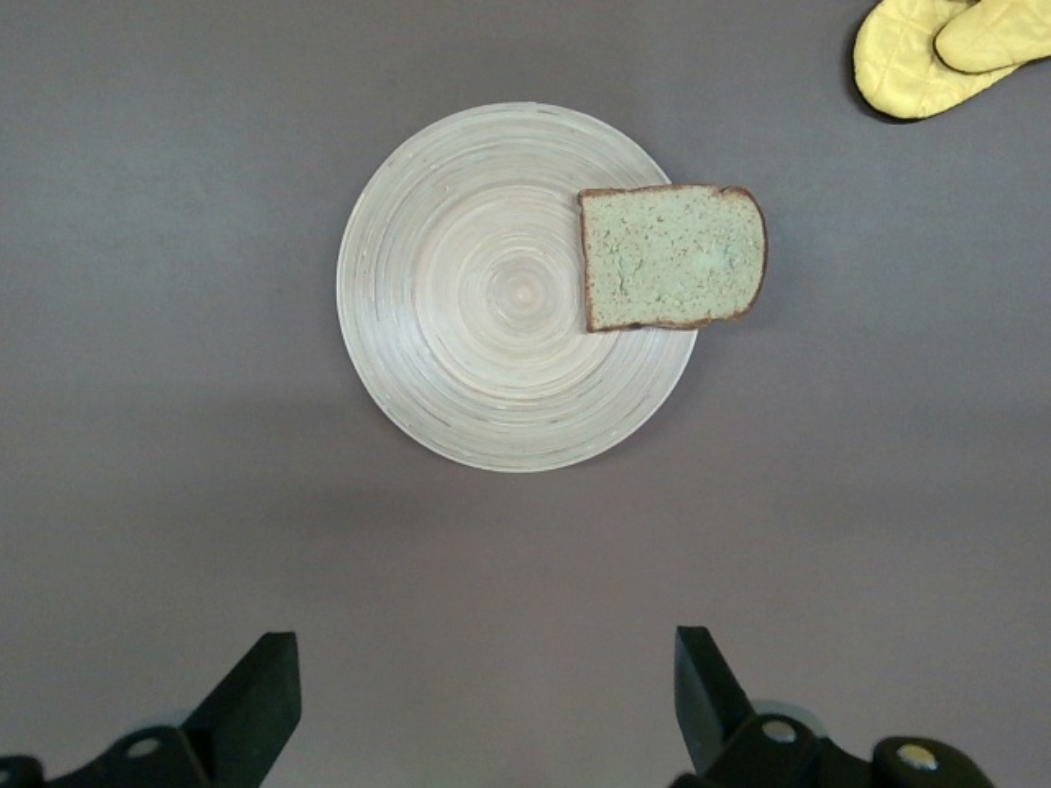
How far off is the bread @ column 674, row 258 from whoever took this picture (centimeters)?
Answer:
roughly 50 cm
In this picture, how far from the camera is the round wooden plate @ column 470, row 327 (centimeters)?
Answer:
roughly 56 cm
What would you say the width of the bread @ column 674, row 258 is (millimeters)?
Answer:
roughly 138 mm
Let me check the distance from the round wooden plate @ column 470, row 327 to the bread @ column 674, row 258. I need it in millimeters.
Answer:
roughly 181 mm
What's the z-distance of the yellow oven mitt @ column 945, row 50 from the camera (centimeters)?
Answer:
roughly 49 cm
